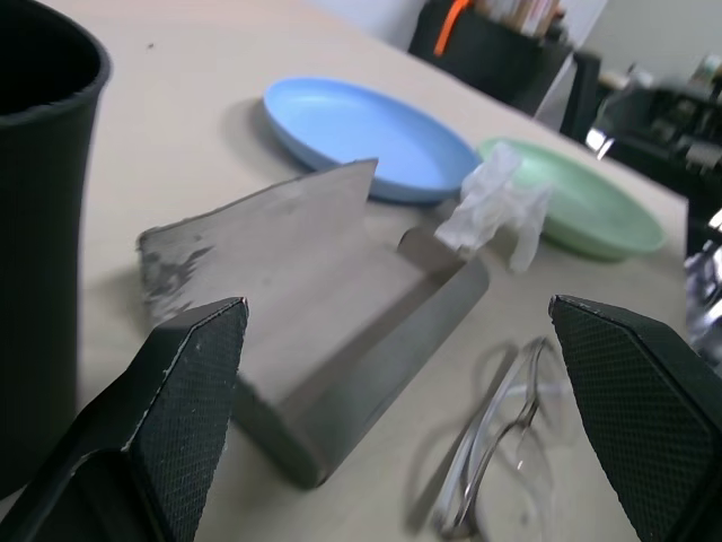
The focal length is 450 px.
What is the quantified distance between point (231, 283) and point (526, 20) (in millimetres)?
1129

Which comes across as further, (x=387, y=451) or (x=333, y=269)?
(x=333, y=269)

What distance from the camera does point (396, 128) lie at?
433 mm

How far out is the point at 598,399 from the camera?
8.2cm

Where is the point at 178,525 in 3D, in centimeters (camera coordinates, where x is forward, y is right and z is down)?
(6.5, -2.7, 3.7)

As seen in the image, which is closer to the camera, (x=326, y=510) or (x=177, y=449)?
(x=177, y=449)

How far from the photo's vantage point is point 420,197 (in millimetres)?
324

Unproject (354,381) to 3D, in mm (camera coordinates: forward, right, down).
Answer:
(162, -2, 38)

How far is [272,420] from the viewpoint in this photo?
0.144 metres

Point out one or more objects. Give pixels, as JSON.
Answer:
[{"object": "mint green plate", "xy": [586, 215]}]

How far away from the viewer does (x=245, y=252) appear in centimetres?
20.1

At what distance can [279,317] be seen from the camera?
8.20 inches

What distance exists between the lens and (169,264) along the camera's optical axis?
16.5cm

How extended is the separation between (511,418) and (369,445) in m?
0.076

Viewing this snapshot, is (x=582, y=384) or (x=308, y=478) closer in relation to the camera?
(x=582, y=384)

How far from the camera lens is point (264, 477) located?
0.152 metres

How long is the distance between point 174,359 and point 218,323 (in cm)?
1.8
